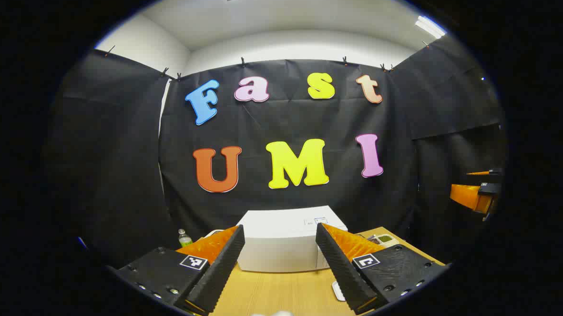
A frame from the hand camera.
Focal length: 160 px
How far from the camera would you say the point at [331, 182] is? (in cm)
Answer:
78.7
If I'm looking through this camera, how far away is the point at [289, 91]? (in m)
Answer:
0.828
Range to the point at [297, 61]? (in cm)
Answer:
83.8
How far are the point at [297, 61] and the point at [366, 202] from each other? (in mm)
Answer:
1125
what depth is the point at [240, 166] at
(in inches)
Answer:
30.9
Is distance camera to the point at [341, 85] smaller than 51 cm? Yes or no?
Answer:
No.
